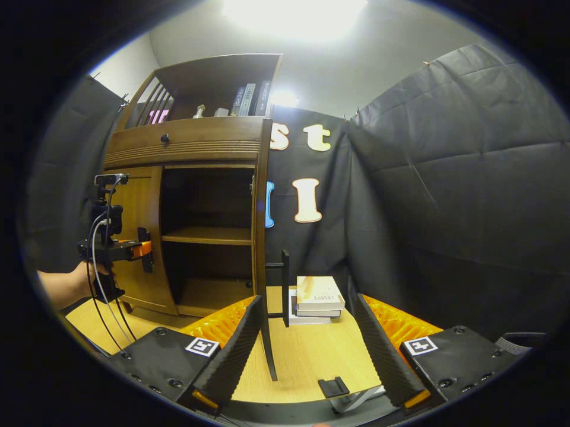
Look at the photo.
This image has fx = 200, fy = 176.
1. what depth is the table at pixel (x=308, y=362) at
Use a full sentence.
The table at pixel (x=308, y=362) lies at roughly 38.0 cm from the camera.
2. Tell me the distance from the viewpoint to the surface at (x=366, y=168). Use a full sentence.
Relative to the camera, the surface at (x=366, y=168) sits at a depth of 105.7 cm.
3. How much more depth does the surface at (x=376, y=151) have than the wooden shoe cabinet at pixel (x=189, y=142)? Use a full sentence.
Relative to the wooden shoe cabinet at pixel (x=189, y=142), the surface at (x=376, y=151) is further back by 50.9 cm.
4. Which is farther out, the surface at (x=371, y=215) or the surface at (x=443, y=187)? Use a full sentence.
Out of the surface at (x=371, y=215) and the surface at (x=443, y=187), the one further from the camera is the surface at (x=371, y=215).
